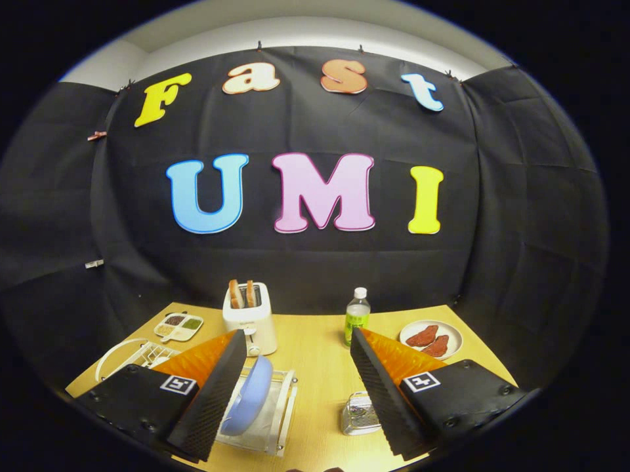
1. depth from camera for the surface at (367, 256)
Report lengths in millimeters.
Approximately 777 millimeters
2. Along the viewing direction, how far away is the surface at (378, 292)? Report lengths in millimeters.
Approximately 808 millimeters
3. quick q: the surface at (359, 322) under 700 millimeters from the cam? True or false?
True
